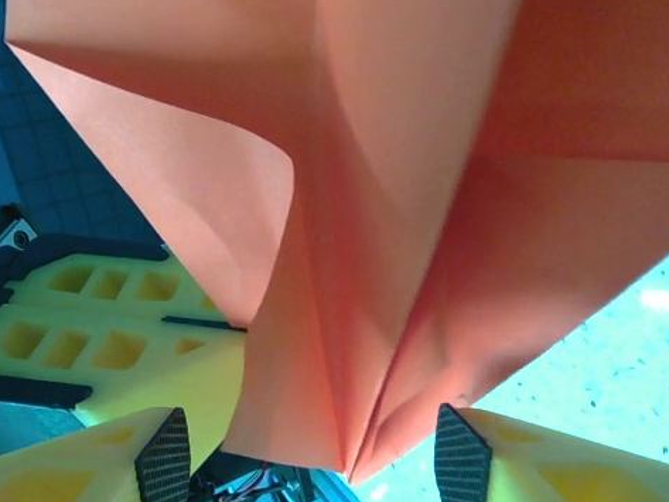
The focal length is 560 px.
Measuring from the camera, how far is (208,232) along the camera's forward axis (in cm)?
9.9

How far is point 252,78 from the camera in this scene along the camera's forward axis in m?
0.083

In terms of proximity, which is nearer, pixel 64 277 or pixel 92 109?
pixel 92 109

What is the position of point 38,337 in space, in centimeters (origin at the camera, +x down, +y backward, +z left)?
(2.0, -12.3, 6.7)

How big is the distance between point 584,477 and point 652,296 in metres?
0.090

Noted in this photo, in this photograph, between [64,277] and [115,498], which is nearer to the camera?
[115,498]

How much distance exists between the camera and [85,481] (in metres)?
0.067

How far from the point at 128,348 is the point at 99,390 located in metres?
0.014

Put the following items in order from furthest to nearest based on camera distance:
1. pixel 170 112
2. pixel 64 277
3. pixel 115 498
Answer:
pixel 64 277 → pixel 170 112 → pixel 115 498

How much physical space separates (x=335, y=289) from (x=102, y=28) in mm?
56

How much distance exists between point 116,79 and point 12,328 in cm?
7.2

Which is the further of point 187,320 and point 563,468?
point 187,320

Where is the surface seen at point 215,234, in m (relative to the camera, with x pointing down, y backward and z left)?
(-0.003, -0.099, 0.021)

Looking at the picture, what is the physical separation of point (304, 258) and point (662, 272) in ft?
0.317

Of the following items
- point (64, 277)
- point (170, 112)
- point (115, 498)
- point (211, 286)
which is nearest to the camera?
point (115, 498)

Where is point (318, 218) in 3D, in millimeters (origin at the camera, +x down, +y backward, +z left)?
(-5, -92, 3)

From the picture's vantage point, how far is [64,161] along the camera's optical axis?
0.703m

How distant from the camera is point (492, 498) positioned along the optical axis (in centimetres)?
7.0

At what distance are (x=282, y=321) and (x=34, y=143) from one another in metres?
0.708

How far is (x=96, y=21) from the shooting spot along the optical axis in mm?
77

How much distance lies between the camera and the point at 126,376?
0.366 feet

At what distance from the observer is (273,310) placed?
0.102 metres

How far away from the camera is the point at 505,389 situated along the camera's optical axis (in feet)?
0.691
